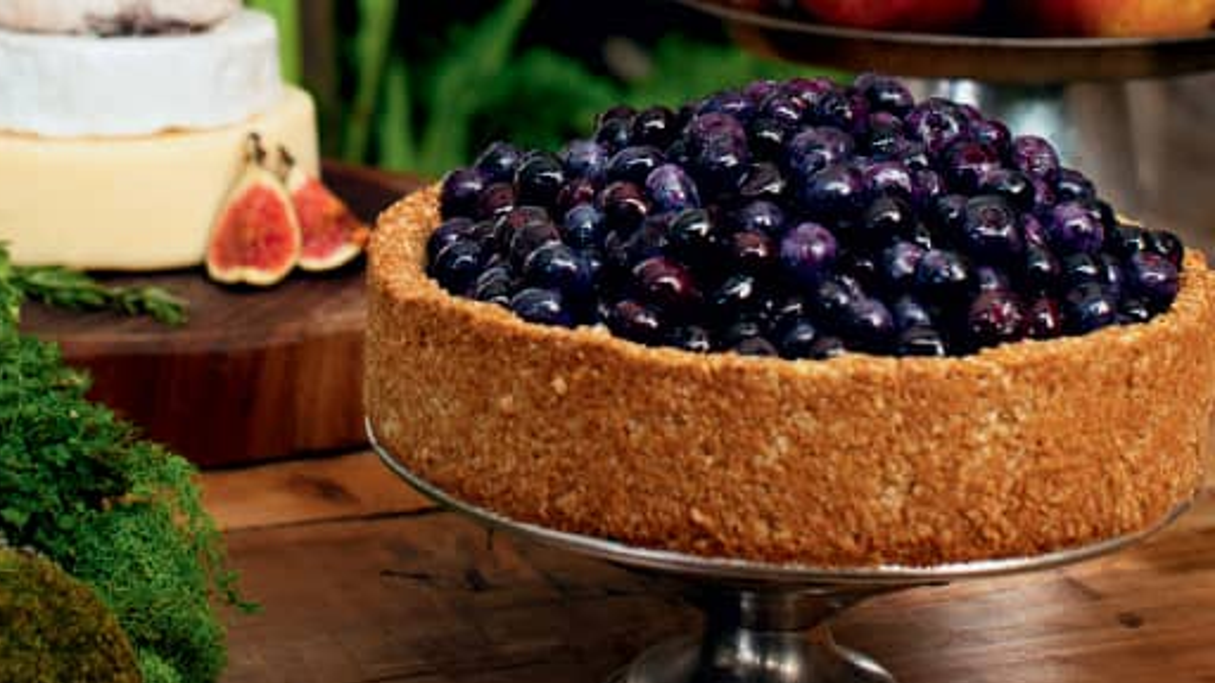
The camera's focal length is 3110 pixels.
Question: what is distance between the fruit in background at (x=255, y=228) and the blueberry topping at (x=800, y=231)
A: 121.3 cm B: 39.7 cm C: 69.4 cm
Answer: B

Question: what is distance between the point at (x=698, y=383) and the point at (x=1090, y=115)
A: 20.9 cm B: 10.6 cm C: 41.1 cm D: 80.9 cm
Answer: C

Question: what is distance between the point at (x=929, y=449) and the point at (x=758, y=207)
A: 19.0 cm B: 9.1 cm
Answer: B

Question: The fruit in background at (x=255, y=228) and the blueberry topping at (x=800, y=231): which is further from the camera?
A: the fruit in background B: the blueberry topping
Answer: A

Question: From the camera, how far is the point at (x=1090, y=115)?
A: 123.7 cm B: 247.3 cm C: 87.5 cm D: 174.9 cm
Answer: A

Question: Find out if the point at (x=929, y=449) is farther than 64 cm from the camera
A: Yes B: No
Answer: A

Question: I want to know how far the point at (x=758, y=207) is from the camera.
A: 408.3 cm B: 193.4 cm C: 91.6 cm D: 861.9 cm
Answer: C

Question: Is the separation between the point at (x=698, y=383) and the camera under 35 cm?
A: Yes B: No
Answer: B

